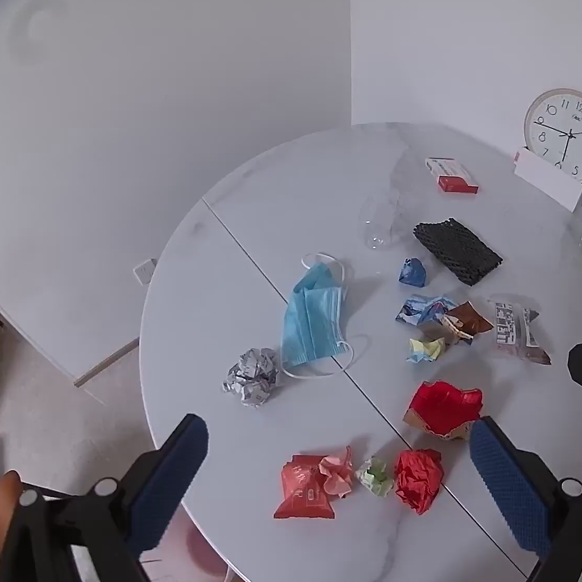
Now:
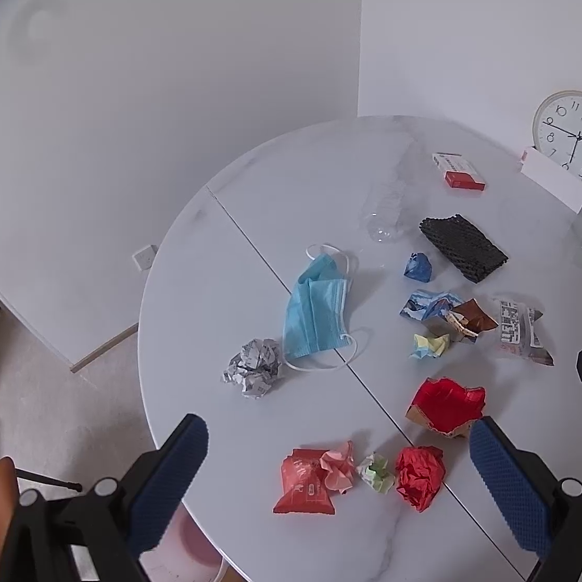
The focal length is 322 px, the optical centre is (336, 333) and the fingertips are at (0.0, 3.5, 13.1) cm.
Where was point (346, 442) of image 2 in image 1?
[345, 447]
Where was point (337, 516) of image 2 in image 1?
[337, 520]
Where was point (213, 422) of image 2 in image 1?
[214, 430]
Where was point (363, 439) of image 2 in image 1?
[361, 444]
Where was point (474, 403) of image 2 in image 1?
[471, 405]
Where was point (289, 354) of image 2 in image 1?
[287, 363]
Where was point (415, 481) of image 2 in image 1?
[413, 483]
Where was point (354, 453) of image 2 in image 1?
[353, 457]
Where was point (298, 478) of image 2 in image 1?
[297, 483]
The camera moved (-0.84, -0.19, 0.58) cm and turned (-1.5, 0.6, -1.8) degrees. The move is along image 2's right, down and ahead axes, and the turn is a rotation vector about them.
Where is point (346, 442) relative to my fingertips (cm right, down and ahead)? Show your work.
Match in image 1: (345, 447)
Lens distortion: small
Corrected for the turn = (345, 447) rotated by (1.5, -0.6, 1.8) degrees = (338, 438)
Disparity in x = 338 − 346 = -8 px, too small to triangulate
Estimated depth ≈ 32.0 cm
Right of the camera ≈ 1.1 cm
Down from the camera ≈ 11.3 cm
From the fingertips = (right, down, depth) − fingertips = (1.1, 11.3, 32.0) − (0.0, 3.5, 13.1) = (1.1, 7.8, 18.9) cm
Between the fingers? no
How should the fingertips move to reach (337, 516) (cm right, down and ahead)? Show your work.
Match in image 1: (337, 520)
Lens distortion: too large to triangulate
Estimated depth ≈ 28.7 cm
Right of the camera ≈ 0.1 cm
Down from the camera ≈ 18.4 cm
From the fingertips = (right, down, depth) − fingertips = (0.1, 18.4, 28.7) − (0.0, 3.5, 13.1) = (0.1, 14.9, 15.6) cm
Between the fingers? no
